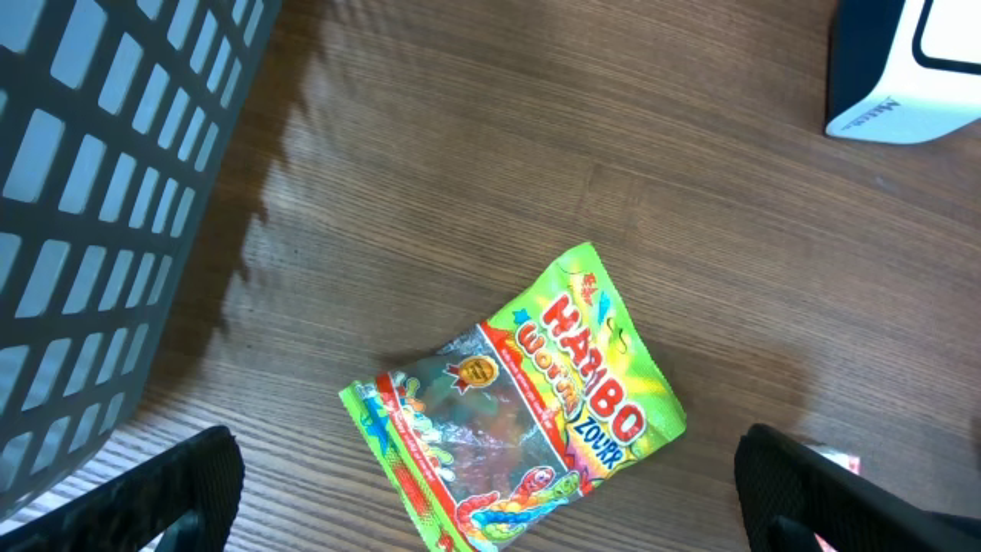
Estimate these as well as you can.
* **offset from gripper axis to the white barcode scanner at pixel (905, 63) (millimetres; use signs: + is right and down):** [+251, -57]
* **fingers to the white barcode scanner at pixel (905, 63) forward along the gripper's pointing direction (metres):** 0.255
